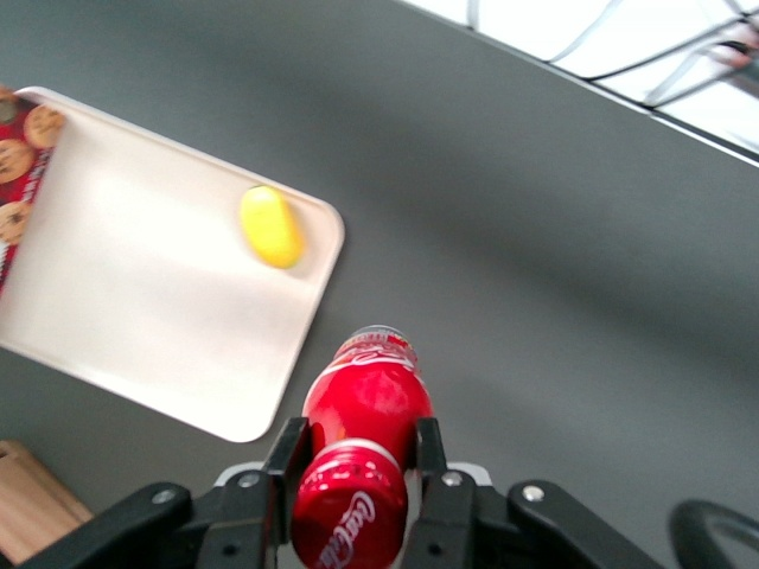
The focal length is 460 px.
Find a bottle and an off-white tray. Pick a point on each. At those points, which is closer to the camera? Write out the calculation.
Bottle: at (364, 403), depth ~ 14.5 cm
Off-white tray: at (138, 293), depth ~ 48.5 cm
Depths: 14.5 < 48.5
Closer: bottle
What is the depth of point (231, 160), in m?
0.474
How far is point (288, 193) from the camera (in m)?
0.469
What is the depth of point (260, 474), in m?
0.114
